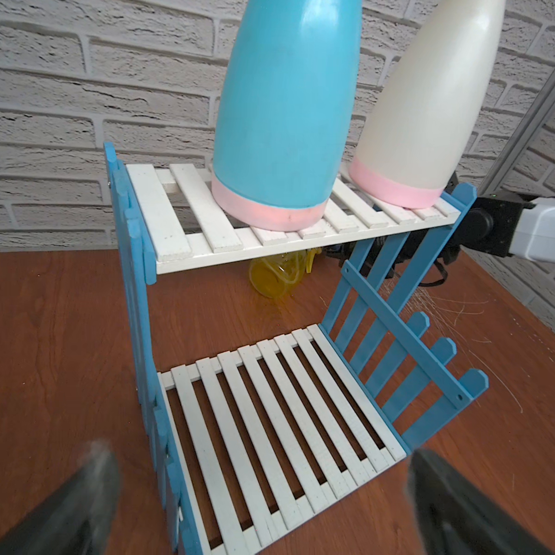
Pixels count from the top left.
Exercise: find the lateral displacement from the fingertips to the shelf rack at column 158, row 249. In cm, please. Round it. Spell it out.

left: six centimetres

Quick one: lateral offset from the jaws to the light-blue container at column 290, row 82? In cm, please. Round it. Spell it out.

right: one centimetre

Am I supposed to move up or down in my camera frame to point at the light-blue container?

up

